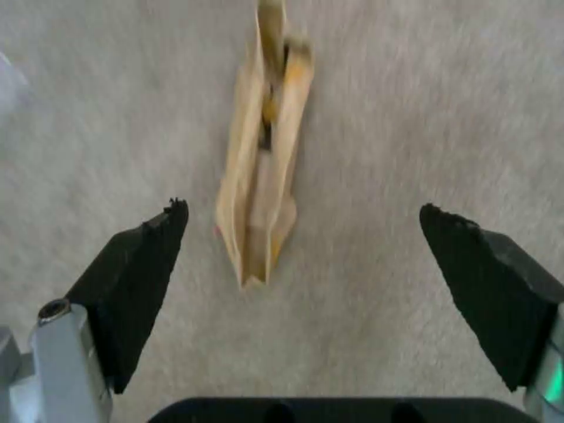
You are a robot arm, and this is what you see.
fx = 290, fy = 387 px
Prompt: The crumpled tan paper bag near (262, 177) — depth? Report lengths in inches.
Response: Approx. 10.3 in.

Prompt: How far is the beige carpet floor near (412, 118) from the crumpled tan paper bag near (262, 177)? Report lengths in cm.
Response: Approx. 16.6 cm.

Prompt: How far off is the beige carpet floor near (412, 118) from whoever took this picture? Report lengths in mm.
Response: Approx. 297 mm.

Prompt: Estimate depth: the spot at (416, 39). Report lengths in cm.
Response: Approx. 31.0 cm.

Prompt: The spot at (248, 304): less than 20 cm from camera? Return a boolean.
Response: False

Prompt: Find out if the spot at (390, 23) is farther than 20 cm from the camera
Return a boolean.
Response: True

